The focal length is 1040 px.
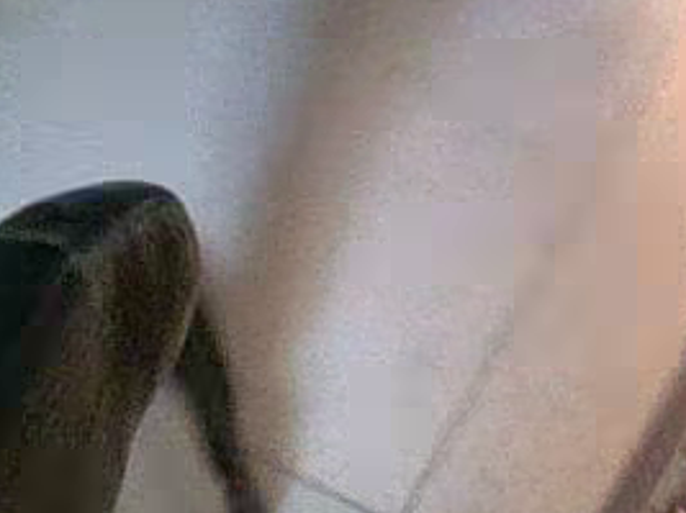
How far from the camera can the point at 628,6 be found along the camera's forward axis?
0.621 metres

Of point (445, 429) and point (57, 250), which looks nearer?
point (57, 250)

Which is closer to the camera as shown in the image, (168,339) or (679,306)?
(168,339)

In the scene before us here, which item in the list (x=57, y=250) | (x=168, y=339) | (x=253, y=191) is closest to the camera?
(x=57, y=250)

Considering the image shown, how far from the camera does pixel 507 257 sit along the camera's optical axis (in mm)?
635

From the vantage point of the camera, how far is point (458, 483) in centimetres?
65.3

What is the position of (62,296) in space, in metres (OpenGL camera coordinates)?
(-0.020, -0.003, -0.075)

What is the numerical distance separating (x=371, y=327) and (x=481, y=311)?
6.8 cm

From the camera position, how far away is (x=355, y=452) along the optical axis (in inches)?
25.33

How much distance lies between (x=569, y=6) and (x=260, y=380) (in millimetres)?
295

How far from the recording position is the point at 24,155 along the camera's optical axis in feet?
1.975

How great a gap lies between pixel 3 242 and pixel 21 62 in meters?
0.550

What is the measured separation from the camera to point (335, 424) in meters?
0.639

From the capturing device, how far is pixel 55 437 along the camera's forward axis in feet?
0.247

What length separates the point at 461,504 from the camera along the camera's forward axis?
2.147 feet

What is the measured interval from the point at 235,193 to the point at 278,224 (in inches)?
1.24

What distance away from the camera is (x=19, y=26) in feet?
1.940

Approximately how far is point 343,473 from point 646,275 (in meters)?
0.223

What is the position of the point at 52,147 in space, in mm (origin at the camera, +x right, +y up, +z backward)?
(-165, 63, -603)

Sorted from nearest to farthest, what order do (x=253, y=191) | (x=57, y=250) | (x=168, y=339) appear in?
(x=57, y=250), (x=168, y=339), (x=253, y=191)

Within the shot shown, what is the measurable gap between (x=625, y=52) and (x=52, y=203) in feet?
1.911

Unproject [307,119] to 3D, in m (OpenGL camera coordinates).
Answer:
(-0.021, 0.081, -0.613)

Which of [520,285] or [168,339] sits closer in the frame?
[168,339]
